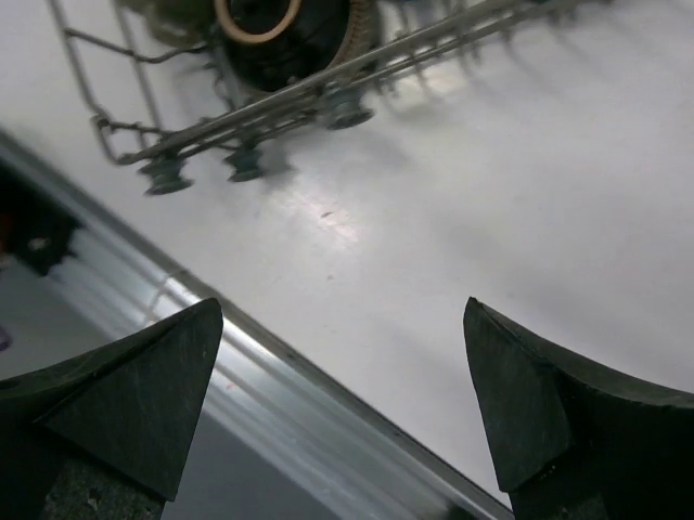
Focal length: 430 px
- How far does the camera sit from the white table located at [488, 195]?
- 29.3 cm.
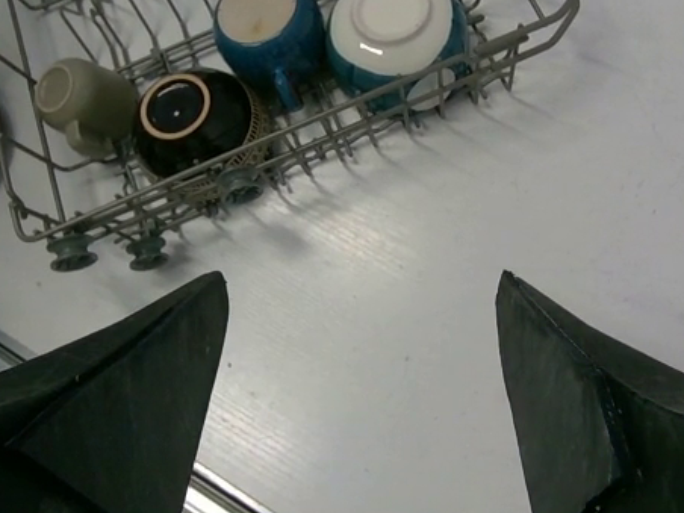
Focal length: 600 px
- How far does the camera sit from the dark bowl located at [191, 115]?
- 42.9 cm.
